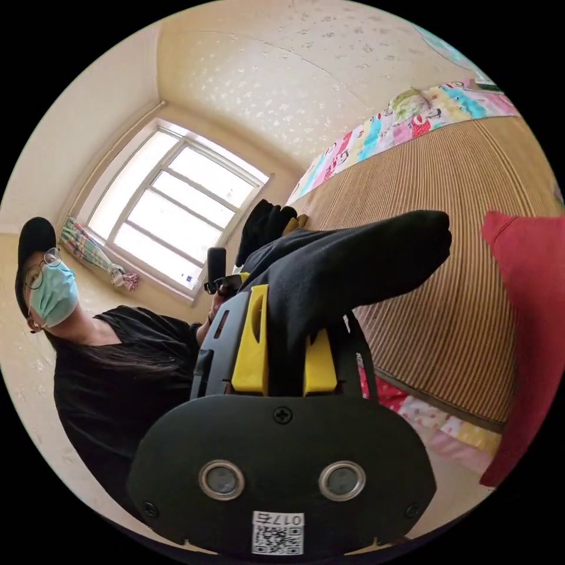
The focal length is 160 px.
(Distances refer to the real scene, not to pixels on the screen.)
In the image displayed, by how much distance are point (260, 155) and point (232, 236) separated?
44.21 inches

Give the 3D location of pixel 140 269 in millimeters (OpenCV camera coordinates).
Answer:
(-1677, -218, 1509)

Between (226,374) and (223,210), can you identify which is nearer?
(226,374)

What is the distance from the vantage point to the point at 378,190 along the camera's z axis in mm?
429

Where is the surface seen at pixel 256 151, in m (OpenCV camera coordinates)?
(-0.332, -1.709, 1.637)

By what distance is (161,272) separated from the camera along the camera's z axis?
5.355 ft

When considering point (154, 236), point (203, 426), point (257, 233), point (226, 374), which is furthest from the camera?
point (154, 236)

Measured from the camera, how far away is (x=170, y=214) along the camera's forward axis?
63.41 inches

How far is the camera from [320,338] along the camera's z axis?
0.077 meters

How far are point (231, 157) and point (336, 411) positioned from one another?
7.847 feet

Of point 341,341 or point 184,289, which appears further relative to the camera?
point 184,289

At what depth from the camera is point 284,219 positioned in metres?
0.793

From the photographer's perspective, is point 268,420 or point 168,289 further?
point 168,289

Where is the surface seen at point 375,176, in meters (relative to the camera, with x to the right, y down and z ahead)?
(0.338, -0.410, 0.467)

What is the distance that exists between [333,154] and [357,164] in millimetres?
602

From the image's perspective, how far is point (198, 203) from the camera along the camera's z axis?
169.9cm

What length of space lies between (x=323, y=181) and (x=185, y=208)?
163.7cm

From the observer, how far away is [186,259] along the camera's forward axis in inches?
68.57

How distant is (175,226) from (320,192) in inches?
68.01

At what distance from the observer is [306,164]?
63.24 inches

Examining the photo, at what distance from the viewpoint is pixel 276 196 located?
1793 mm

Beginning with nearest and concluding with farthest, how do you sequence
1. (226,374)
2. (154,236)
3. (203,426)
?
1. (203,426)
2. (226,374)
3. (154,236)

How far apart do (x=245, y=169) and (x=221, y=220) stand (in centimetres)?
75.4
